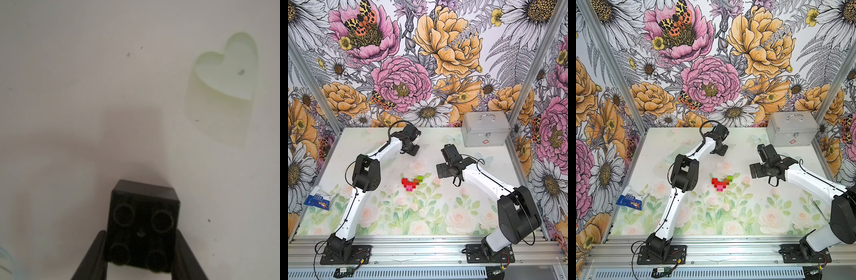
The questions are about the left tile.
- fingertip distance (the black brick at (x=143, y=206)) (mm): 24
